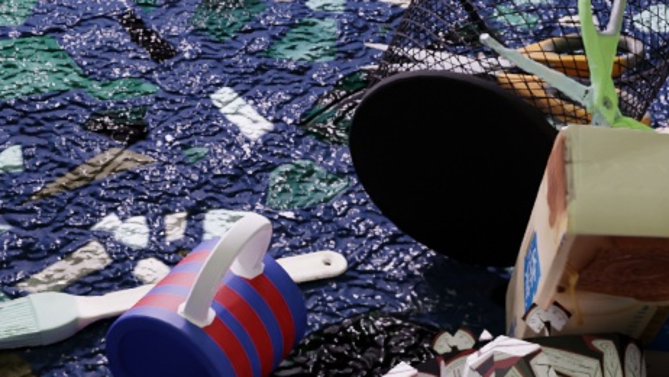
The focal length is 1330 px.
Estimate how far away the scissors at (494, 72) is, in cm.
99.1
